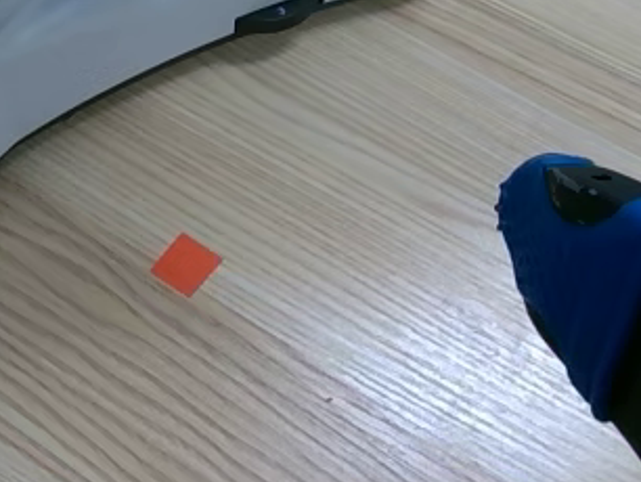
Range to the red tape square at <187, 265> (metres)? It's 0.305 metres away.
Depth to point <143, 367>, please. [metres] Its depth is about 0.287 metres.
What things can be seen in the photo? wood-grain surface, small coloured square, gripper finger, pale curved object
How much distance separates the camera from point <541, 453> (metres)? 0.293 metres from the camera.
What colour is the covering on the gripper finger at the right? The covering on the gripper finger is blue.
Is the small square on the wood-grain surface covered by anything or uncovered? uncovered
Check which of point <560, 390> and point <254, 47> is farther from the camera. The farther one is point <254, 47>.
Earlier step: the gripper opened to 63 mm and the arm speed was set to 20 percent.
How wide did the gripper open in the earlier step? The gripper opened to 63 mm.
